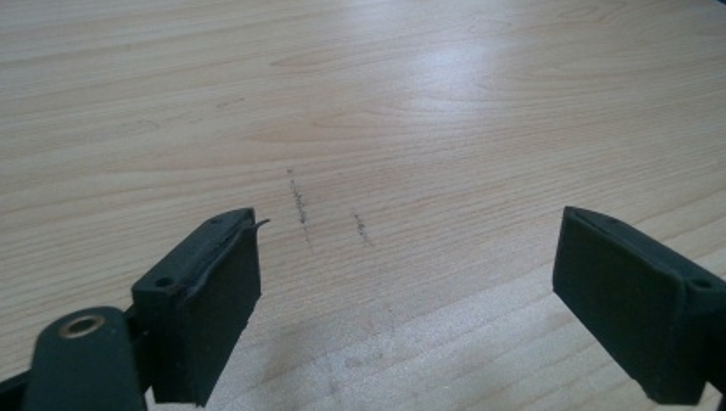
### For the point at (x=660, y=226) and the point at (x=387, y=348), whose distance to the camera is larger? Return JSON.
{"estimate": "point at (x=660, y=226)"}

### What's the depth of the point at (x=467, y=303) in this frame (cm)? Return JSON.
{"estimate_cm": 13.4}

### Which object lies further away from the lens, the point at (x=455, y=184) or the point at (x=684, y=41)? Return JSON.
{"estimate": "point at (x=684, y=41)"}

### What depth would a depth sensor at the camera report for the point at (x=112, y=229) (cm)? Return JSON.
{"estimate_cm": 14.7}

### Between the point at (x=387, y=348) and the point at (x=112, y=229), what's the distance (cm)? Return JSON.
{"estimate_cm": 11.4}

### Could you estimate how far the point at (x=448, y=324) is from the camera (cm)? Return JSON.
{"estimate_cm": 12.9}

